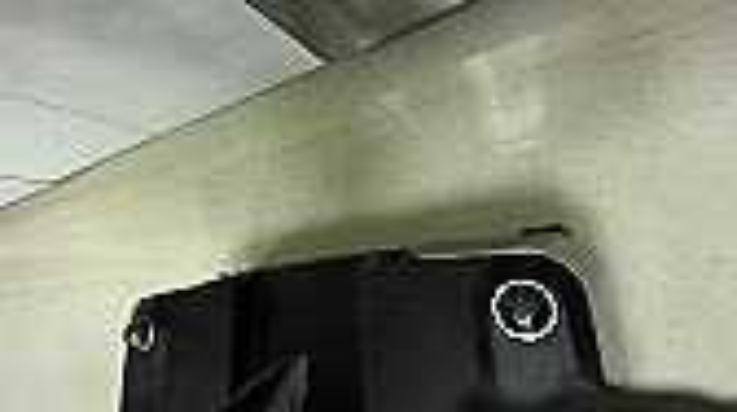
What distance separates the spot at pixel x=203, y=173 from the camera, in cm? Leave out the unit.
97.2
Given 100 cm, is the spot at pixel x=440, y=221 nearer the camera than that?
yes
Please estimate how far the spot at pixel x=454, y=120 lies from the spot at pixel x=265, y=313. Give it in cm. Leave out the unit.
45.1
